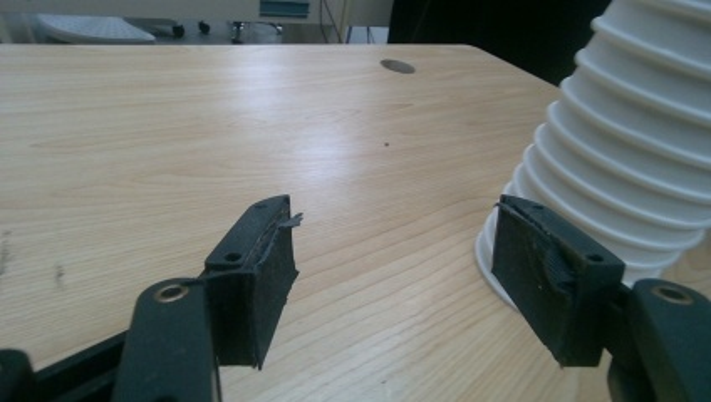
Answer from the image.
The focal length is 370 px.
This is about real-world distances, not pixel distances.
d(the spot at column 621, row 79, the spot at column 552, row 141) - 1.5 inches
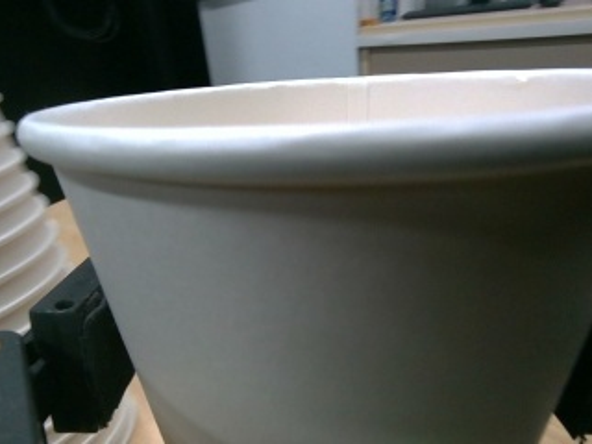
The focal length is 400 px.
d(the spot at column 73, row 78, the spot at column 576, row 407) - 68.3 inches
